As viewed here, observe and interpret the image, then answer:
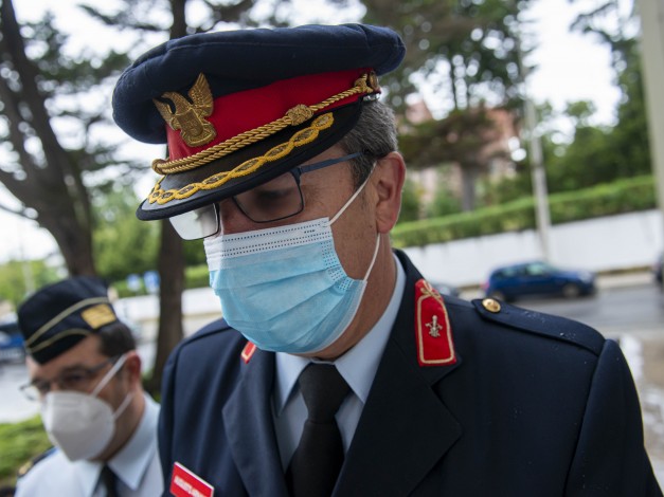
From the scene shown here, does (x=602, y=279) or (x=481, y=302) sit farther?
(x=602, y=279)

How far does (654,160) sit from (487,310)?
9212 mm

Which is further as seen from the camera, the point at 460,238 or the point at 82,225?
the point at 460,238

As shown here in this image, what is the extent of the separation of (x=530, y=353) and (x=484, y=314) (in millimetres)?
160

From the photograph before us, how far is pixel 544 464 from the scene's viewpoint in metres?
1.12

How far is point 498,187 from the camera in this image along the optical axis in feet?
93.6

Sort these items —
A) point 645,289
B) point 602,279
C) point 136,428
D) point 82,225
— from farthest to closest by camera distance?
point 602,279
point 645,289
point 82,225
point 136,428

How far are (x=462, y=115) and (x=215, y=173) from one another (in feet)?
47.1

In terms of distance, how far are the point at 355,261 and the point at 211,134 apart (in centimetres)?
40

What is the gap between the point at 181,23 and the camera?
224 inches

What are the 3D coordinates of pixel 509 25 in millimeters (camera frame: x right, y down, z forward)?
(6284, -7892, 21082)

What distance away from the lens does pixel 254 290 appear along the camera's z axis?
1227 millimetres

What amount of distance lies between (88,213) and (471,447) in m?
6.08

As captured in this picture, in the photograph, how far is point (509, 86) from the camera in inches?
878

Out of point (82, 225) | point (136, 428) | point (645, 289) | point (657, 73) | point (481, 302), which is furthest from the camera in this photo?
point (645, 289)

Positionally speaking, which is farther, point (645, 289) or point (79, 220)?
point (645, 289)

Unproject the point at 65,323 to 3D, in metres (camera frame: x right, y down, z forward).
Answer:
(-1.04, 0.29, 2.24)

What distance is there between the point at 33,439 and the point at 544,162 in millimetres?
25115

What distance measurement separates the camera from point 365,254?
1294mm

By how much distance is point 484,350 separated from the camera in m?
1.31

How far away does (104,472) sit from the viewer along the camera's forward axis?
219 cm

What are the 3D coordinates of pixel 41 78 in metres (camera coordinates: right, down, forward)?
(-3.13, -1.84, 6.21)

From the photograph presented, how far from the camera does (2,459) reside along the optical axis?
6.74 metres
